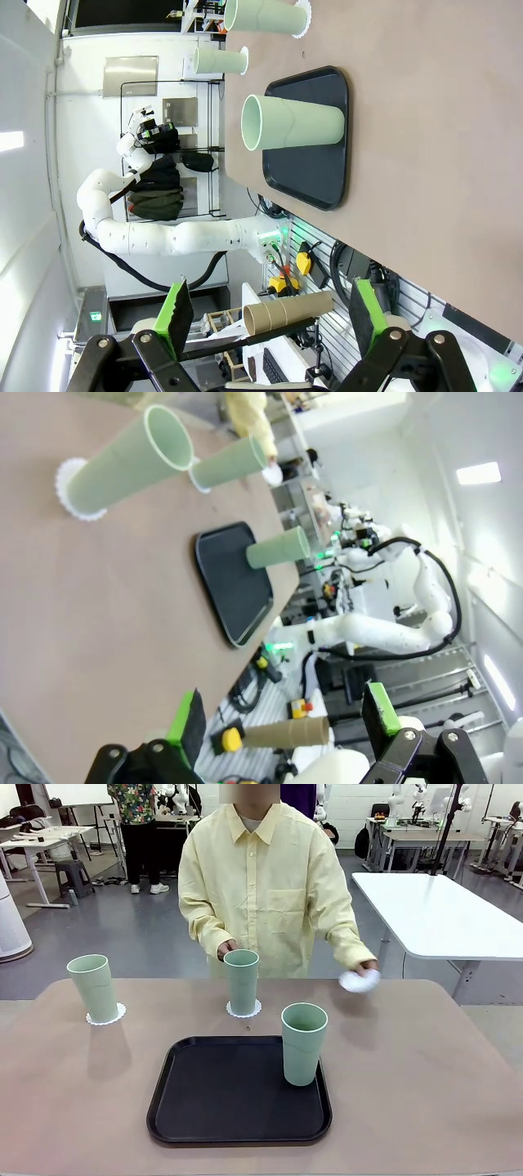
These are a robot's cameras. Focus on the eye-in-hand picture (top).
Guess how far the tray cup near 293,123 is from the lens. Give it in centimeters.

42.5 centimeters

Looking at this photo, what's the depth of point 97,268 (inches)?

167.5 inches

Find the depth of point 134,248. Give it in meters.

0.903 meters

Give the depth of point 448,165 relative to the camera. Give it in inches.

11.9 inches

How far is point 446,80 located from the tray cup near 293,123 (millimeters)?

227 millimeters

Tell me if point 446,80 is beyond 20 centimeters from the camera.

yes

